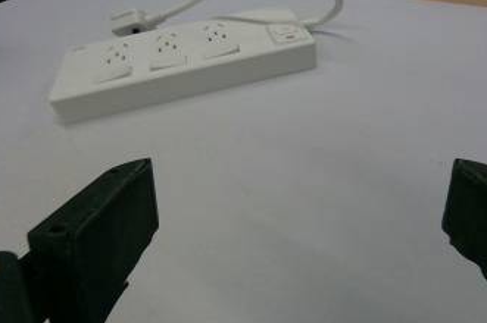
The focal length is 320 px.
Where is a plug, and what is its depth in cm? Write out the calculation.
Position in the image: (128, 21)
Opposite edges: (111, 27), (146, 18)
Size in the image = sqrt((146 - 111)**2 + (27 - 18)**2) = 36 px
Physical size ~ 3.6 cm
Depth = focal length * physical size / size in the image = 320 * 3.6 / 36 = 32.0 cm
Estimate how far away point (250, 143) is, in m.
0.220
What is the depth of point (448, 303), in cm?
14.0
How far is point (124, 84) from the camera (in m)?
0.243
